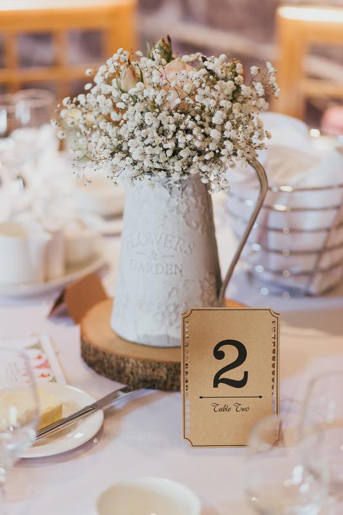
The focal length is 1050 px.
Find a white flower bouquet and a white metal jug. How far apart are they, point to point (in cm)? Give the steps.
White flower bouquet: at (168, 115), depth ≈ 111.6 cm
White metal jug: at (168, 259), depth ≈ 122.2 cm
Gap across the image ≈ 15.4 cm
Depth gap = 122.2 - 111.6 = 10.6 cm
Distance = √(gap across the image² + depth gap²) = √(15.4² + 10.6²) = 18.7 cm
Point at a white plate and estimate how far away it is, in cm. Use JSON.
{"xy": [71, 430], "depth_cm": 114.3}
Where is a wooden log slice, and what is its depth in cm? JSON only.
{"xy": [128, 354], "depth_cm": 124.4}
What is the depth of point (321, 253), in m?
1.444
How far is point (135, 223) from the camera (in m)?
1.231
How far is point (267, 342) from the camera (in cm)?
114.2
